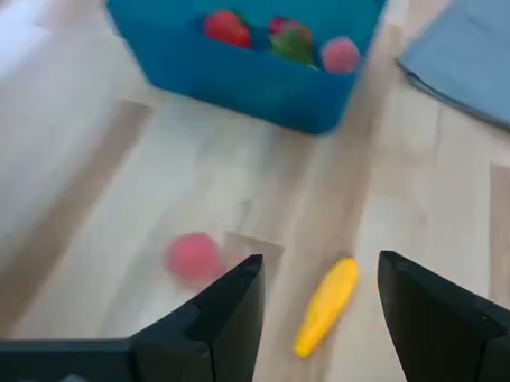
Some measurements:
Q1. Swiping on a touchscreen showing this image from the small round pink toy fruit seen at [339, 52] straight over to the smooth pink ball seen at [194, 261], would the swipe go left or right?
1: left 2: right
A1. 1

Q2. A crop window is centered on the small round pink toy fruit seen at [339, 52]. To re-center it on the smooth pink ball, which way should it slide, right or left?
1: right 2: left
A2. 2

